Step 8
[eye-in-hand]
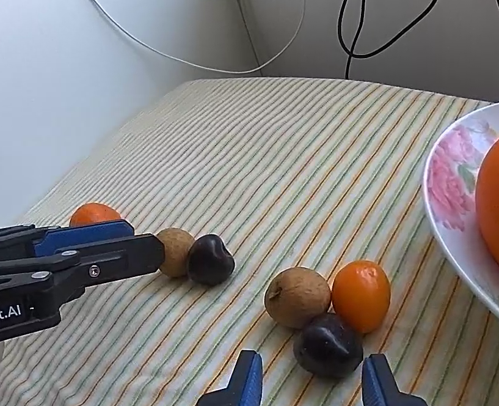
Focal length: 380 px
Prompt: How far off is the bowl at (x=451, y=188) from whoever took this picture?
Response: 14.9cm

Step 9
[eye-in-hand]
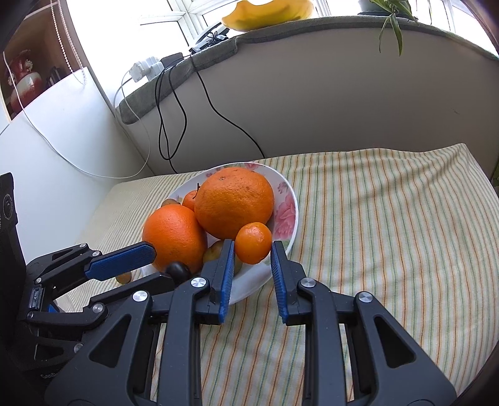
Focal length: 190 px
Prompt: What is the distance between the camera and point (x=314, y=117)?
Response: 34.6cm

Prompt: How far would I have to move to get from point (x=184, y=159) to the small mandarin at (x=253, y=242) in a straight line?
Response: 46.8cm

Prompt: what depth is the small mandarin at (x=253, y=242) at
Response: 11.3cm

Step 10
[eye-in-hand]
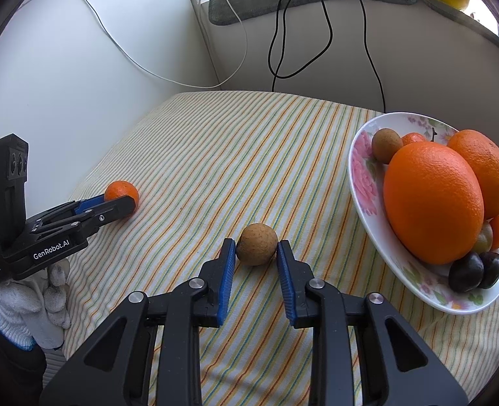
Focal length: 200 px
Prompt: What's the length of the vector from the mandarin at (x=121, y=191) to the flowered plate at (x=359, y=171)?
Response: 20.4cm

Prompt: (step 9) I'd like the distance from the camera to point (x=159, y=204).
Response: 30.1cm

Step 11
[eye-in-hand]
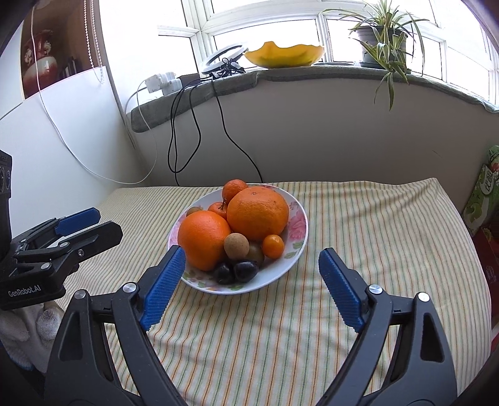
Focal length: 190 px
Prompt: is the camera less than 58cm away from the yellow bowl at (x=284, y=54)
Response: yes

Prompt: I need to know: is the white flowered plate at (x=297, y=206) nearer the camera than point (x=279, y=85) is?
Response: yes

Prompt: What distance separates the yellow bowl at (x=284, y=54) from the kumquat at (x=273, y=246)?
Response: 36.7cm

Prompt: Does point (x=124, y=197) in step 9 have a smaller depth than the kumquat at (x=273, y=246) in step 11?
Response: no

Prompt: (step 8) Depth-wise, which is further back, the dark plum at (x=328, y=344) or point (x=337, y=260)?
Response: point (x=337, y=260)

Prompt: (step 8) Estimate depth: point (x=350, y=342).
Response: 12.4cm

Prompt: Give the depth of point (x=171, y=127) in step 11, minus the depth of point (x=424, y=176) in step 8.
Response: 32.6cm

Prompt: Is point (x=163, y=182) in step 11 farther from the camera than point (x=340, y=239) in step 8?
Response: yes

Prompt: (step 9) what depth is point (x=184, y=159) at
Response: 51.8cm

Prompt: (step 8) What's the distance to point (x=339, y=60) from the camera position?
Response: 47.1cm

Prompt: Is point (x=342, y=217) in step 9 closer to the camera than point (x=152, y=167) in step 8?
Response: yes

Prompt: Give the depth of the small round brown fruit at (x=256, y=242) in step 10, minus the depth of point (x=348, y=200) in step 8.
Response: -9.0cm

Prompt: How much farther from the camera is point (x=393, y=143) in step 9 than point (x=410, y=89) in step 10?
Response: 9.5cm

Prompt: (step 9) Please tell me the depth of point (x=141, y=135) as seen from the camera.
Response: 49.7cm

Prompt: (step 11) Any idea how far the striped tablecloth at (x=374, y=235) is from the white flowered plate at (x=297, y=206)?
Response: 11.4cm

